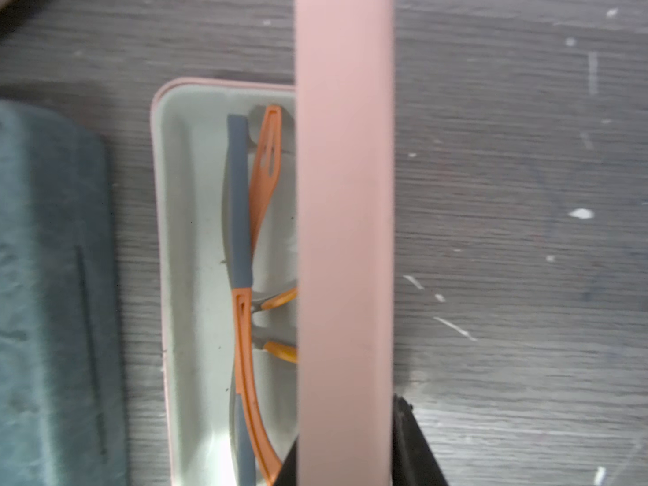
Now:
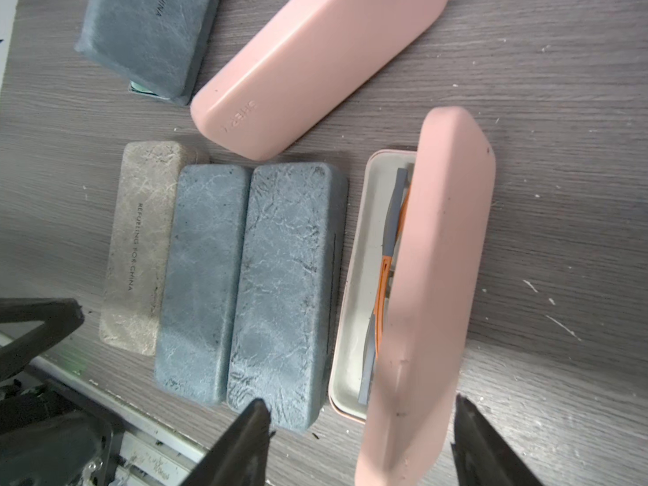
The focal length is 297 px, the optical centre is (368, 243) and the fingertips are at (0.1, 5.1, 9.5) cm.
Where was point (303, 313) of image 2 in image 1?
[15, 427]
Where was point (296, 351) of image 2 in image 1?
out of view
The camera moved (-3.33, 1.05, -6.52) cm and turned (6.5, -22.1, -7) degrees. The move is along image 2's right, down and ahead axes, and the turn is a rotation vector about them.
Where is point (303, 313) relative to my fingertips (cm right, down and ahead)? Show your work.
Same point in image 1: (15, 427)
Lens distortion: small
Corrected for the turn = (15, 427) rotated by (-6.5, 22.1, 7) degrees = (185, 385)
Disparity in x = 185 - 303 = -118 px
Pixels from centre = 185 - 368 = -183 px
Depth = (focal length × move right - pixels from centre × move ahead) / disparity = (297 × (-3.33) - (-183) × (-6.52)) / (-118) = (-989.01 - 1193.16) / (-118) = -2182.17 / (-118) = 18.5 cm
Right of the camera ≈ -4.0 cm
Down from the camera ≈ 4.1 cm
From the fingertips = (right, down, depth) - fingertips = (-4.0, 4.1, 18.5) - (0.1, 5.1, 9.5) = (-4.1, -1.0, 9.0) cm
Between the fingers? no
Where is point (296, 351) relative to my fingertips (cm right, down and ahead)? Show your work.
Same point in image 1: out of view, so can't triangulate
Estimated depth ≈ 18.2 cm
Right of the camera ≈ -4.4 cm
Down from the camera ≈ 6.2 cm
From the fingertips = (right, down, depth) - fingertips = (-4.4, 6.2, 18.2) - (0.1, 5.1, 9.5) = (-4.5, 1.1, 8.7) cm
Between the fingers? no
